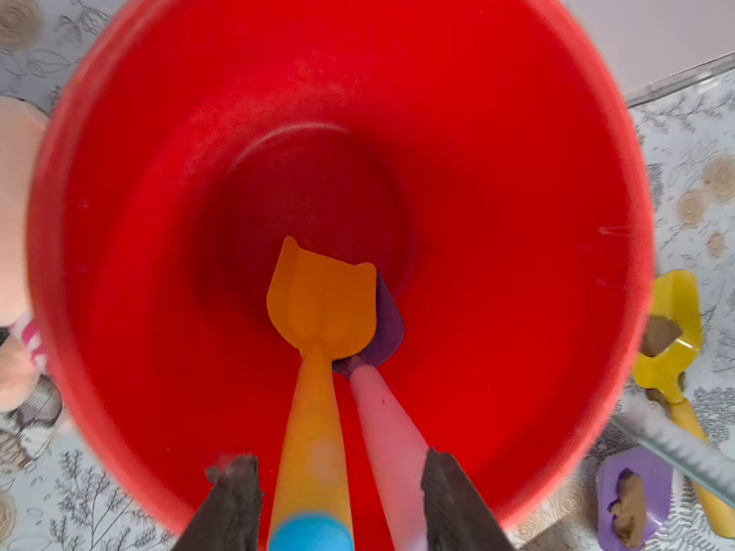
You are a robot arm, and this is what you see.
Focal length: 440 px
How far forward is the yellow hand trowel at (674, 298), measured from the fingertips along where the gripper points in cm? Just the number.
23.4
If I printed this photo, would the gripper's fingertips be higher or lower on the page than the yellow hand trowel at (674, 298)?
lower
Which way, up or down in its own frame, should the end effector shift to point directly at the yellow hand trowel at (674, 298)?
down
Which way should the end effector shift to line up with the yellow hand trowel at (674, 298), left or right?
right
